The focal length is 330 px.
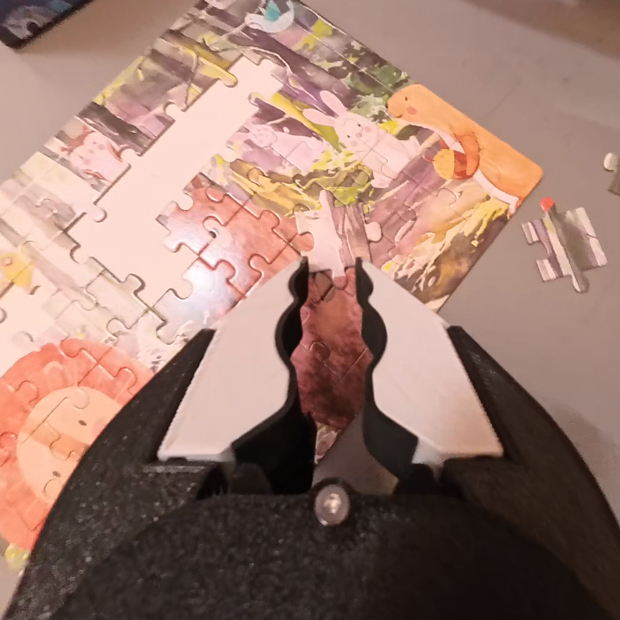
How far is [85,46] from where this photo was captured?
0.627 ft

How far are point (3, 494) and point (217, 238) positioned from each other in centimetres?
14.9

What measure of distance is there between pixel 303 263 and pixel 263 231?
0.165 ft

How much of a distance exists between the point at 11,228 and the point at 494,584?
23.8cm

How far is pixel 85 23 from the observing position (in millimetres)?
193

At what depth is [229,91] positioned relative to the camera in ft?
0.590

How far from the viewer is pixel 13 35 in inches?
7.43

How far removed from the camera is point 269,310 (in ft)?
0.336

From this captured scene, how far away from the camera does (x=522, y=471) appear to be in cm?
5.9

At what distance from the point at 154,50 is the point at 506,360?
0.832 ft

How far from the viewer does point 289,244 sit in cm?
16.6

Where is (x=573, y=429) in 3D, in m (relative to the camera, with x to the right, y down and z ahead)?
(0.122, 0.054, 0.143)

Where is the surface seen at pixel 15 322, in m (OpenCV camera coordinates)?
(-0.143, 0.005, 0.174)

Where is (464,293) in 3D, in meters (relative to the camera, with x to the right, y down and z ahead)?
(0.077, -0.009, 0.155)

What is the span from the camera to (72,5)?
19.2 centimetres

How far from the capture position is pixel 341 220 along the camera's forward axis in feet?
0.540

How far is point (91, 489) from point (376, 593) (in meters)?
0.050

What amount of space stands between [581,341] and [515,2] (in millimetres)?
196
